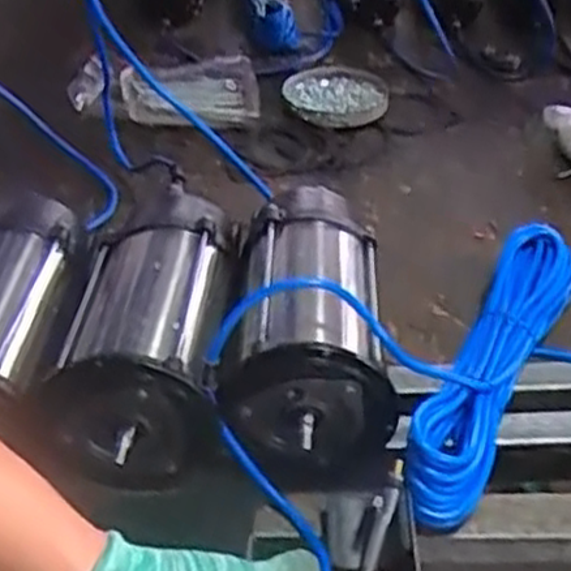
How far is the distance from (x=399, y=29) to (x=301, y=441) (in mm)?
853

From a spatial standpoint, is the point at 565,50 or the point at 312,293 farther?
the point at 565,50

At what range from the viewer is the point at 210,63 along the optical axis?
1217mm

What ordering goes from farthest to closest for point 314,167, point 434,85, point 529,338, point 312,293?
point 434,85, point 314,167, point 529,338, point 312,293

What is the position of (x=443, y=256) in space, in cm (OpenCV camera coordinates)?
(17.5, -3.2, 98.3)

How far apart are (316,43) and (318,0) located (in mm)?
127

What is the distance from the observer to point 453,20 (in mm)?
1283

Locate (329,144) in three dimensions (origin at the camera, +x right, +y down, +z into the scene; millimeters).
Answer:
(55, -177, 1115)

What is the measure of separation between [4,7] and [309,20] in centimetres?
49.6

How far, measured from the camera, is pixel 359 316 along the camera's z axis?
684 mm

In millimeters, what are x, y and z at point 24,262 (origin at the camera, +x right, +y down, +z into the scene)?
(-222, -20, 776)

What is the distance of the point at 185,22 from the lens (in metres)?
1.383

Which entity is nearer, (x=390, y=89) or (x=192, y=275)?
(x=192, y=275)

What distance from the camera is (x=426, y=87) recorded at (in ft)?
4.082

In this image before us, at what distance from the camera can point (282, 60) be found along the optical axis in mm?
1267

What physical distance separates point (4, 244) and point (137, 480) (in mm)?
230

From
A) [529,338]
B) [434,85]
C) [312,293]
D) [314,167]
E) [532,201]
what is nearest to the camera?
[312,293]

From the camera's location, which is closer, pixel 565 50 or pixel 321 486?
pixel 321 486

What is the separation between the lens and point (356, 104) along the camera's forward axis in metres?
1.172

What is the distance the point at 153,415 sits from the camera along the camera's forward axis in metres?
0.675

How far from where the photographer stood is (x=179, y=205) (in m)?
0.842

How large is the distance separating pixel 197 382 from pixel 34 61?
0.952 metres

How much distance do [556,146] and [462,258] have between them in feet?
0.810
